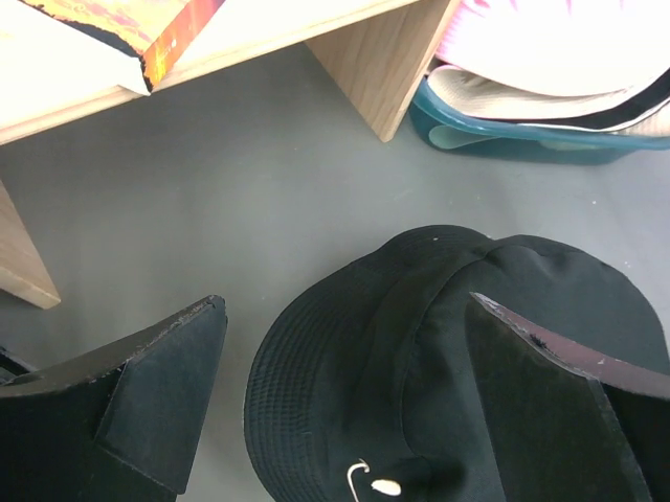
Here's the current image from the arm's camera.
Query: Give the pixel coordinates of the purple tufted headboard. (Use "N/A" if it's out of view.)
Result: N/A
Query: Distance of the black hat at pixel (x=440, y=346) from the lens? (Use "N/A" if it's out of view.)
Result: ~0.180 m
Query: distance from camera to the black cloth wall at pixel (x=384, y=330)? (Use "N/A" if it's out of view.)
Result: N/A
